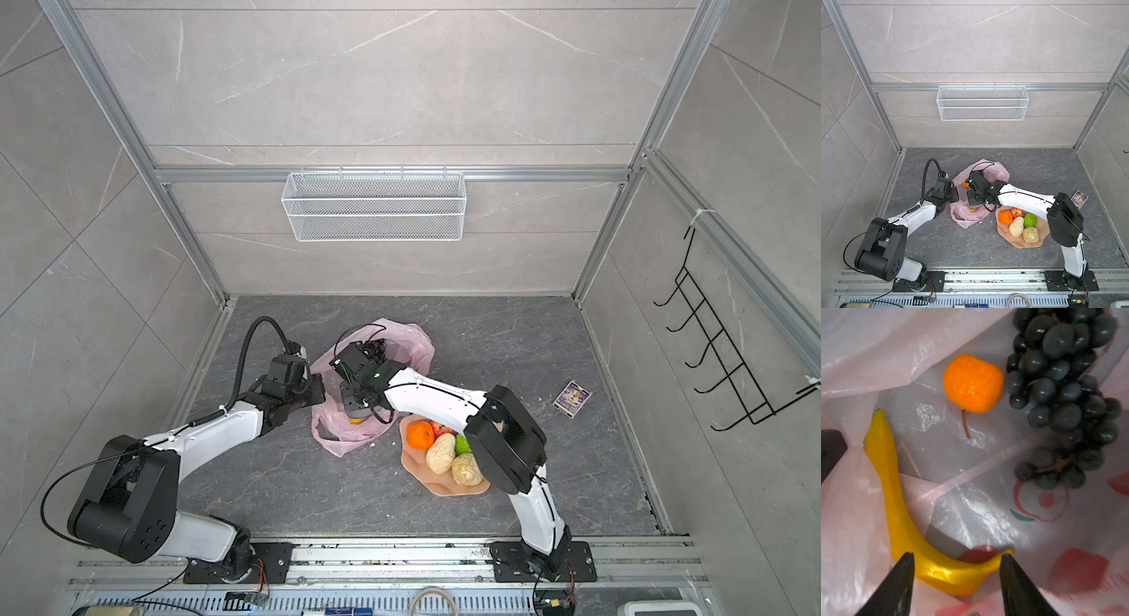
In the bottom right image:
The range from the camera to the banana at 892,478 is 16.8 cm.
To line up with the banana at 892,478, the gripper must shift left.
